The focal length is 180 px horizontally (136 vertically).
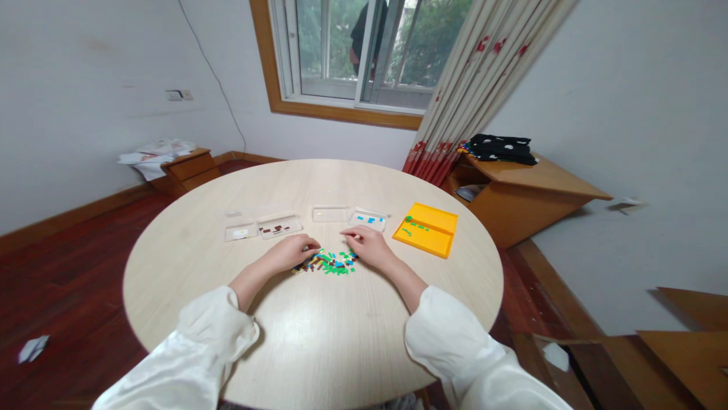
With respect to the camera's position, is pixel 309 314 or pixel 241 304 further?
pixel 309 314

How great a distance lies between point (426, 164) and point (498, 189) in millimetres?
750

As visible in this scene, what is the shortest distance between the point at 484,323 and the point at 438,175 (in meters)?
1.730

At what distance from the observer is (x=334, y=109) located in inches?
61.51

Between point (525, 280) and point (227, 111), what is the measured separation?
10.089 ft

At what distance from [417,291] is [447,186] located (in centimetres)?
181.5

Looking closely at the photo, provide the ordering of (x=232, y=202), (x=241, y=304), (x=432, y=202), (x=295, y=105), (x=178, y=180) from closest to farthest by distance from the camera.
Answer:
(x=241, y=304), (x=232, y=202), (x=432, y=202), (x=178, y=180), (x=295, y=105)

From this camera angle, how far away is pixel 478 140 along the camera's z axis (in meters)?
1.352

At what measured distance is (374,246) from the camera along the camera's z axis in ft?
1.078

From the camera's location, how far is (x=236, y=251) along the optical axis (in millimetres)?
358

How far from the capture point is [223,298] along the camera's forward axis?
0.214 meters

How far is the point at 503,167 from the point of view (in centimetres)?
126.5

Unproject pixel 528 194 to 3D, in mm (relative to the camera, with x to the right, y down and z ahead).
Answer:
(874, -73, 1108)

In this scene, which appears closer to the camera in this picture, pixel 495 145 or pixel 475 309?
pixel 475 309

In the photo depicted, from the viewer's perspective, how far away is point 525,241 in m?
1.525

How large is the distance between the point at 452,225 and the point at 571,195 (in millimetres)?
1074

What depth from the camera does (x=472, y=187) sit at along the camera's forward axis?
1.543 metres

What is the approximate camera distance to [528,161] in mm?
1344

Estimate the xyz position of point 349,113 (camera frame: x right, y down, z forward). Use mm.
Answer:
(-134, -1054, 1593)

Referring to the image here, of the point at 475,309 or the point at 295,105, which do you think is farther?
the point at 295,105

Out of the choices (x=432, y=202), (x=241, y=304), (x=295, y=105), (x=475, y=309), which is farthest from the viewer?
(x=295, y=105)

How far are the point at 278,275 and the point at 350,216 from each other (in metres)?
0.246

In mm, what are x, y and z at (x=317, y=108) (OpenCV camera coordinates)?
(-407, -1114, 1571)
